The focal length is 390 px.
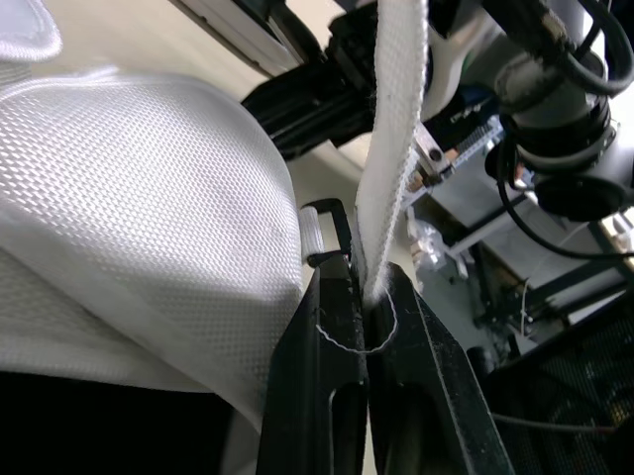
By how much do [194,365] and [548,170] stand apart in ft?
0.985

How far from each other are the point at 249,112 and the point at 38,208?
9.2cm

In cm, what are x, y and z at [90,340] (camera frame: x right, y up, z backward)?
(-4.4, -2.0, -7.4)

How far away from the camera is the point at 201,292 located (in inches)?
3.12

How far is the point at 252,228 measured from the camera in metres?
0.102

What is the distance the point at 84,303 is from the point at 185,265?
0.019 meters

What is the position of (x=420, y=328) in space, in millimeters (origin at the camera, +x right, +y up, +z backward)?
(17, -15, -65)

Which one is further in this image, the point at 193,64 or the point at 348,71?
the point at 193,64

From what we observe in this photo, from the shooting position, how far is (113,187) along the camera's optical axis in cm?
8.1

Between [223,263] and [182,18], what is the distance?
9.83 inches

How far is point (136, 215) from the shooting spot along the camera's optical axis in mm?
80

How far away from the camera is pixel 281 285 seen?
97 mm

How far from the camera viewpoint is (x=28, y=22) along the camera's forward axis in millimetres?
139

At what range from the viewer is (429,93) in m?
0.176

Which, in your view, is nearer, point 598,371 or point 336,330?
point 336,330

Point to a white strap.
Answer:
(391, 148)

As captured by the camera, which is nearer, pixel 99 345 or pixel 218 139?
pixel 99 345

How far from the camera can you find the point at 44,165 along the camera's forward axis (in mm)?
74
